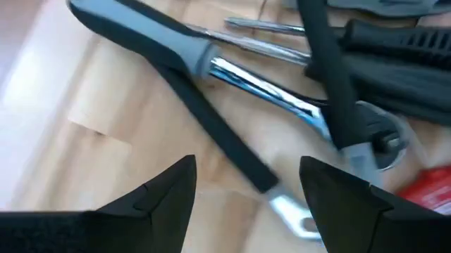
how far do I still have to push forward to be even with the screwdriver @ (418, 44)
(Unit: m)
About 0.037 meters along the axis.
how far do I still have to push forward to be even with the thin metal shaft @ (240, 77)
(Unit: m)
About 0.034 meters along the axis.
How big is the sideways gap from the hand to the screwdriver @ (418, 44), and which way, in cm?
9.4 centimeters to the right, approximately.
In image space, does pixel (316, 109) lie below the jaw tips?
No.
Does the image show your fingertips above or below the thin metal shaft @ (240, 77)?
The fingertips appear below the thin metal shaft @ (240, 77) in the image.
